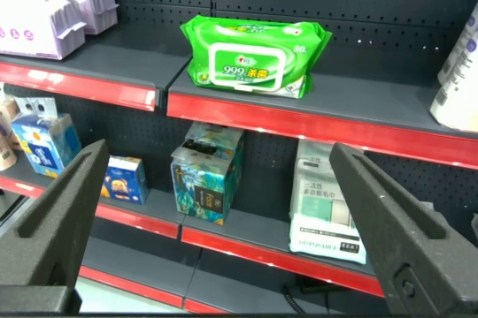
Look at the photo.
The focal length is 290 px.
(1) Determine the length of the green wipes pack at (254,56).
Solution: 182 mm
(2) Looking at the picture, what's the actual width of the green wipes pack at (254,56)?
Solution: 104 mm
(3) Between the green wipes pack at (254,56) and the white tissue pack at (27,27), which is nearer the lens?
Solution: the green wipes pack
